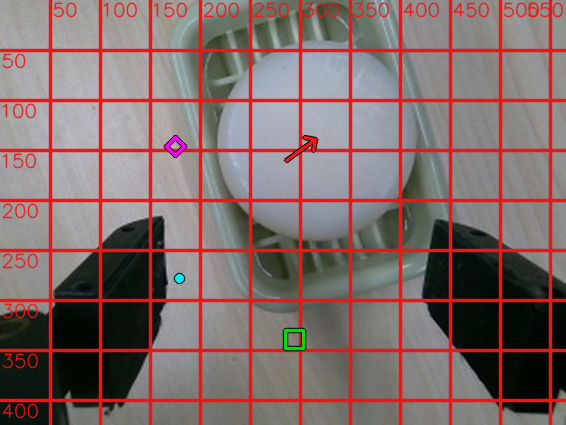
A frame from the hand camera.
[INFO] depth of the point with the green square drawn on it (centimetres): 17.6
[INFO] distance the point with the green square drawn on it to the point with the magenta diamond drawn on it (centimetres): 10.4
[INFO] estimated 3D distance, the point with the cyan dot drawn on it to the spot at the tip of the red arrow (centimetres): 9.4
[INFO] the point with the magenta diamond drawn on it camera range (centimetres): 17.4
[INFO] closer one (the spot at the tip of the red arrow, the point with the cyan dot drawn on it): spot at the tip of the red arrow
